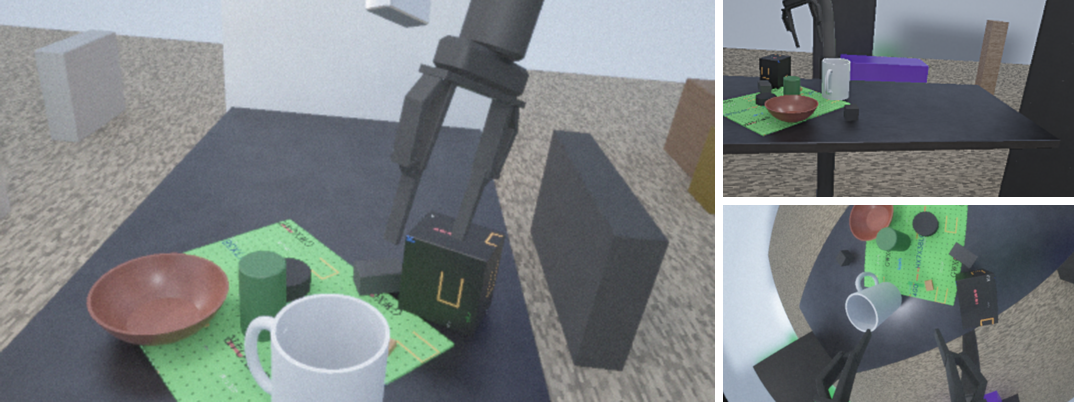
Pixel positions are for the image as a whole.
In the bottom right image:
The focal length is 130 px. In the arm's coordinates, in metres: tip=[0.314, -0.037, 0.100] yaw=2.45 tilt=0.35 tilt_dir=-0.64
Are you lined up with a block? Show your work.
Block: at (928, 285)
Going straight down, the gripper lands at: (925, 300)
Error right in the image ≈ 0.008 m
Error up in the image ≈ 0.042 m
Image right, in the arm's axes = (cos(yaw), sin(yaw)) = (cos(2.45), sin(2.45)) = (-0.770, 0.638)
Image up, in the arm's axes = (-sin(yaw), cos(yaw)) = (-0.638, -0.770)
Move = error right × image right + error up × image up = 0.008 × (-0.770, 0.638) + 0.042 × (-0.638, -0.770) = (-0.033, -0.027) m
Target = tip + move = (0.314, -0.037) + (-0.033, -0.027) = (0.281, -0.064) m
Distance to move = √((-0.033)² + (-0.027)²) = 0.043 m
Lined up (within 0.02 m)? 0.043 ≥ 0.02, so no
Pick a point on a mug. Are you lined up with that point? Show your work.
Mug: at (879, 299)
Going straight down, the gripper lands at: (925, 300)
Error right in the image ≈ -0.074 m
Error up in the image ≈ 0.026 m
Image right, in the arm's axes = (cos(yaw), sin(yaw)) = (cos(2.45), sin(2.45)) = (-0.770, 0.638)
Image up, in the arm's axes = (-sin(yaw), cos(yaw)) = (-0.638, -0.770)
Move = error right × image right + error up × image up = -0.074 × (-0.770, 0.638) + 0.026 × (-0.638, -0.770) = (0.040, -0.067) m
Target = tip + move = (0.314, -0.037) + (0.040, -0.067) = (0.354, -0.104) m
Distance to move = √(0.040² + (-0.067)²) = 0.078 m
Lined up (within 0.02 m)? 0.078 ≥ 0.02, so no
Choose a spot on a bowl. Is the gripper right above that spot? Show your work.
Bowl: at (871, 215)
Going straight down, the gripper lands at: (925, 300)
Error right in the image ≈ -0.150 m
Error up in the image ≈ 0.226 m
Image right, in the arm's axes = (cos(yaw), sin(yaw)) = (cos(2.45), sin(2.45)) = (-0.770, 0.638)
Image up, in the arm's axes = (-sin(yaw), cos(yaw)) = (-0.638, -0.770)
Move = error right × image right + error up × image up = -0.150 × (-0.770, 0.638) + 0.226 × (-0.638, -0.770) = (-0.029, -0.270) m
Target = tip + move = (0.314, -0.037) + (-0.029, -0.270) = (0.285, -0.307) m
Distance to move = √((-0.029)² + (-0.270)²) = 0.272 m
Lined up (within 0.02 m)? 0.272 ≥ 0.02, so no
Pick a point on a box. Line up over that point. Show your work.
Box: at (977, 298)
Going straight down, the gripper lands at: (925, 300)
Error right in the image ≈ 0.104 m
Error up in the image ≈ 0.047 m
Image right, in the arm's axes = (cos(yaw), sin(yaw)) = (cos(2.45), sin(2.45)) = (-0.770, 0.638)
Image up, in the arm's axes = (-sin(yaw), cos(yaw)) = (-0.638, -0.770)
Move = error right × image right + error up × image up = 0.104 × (-0.770, 0.638) + 0.047 × (-0.638, -0.770) = (-0.110, 0.030) m
Target = tip + move = (0.314, -0.037) + (-0.110, 0.030) = (0.204, -0.007) m
Distance to move = √((-0.110)² + 0.030²) = 0.114 m
Lined up before the move (within 0.02 m)? 0.114 ≥ 0.02, so no
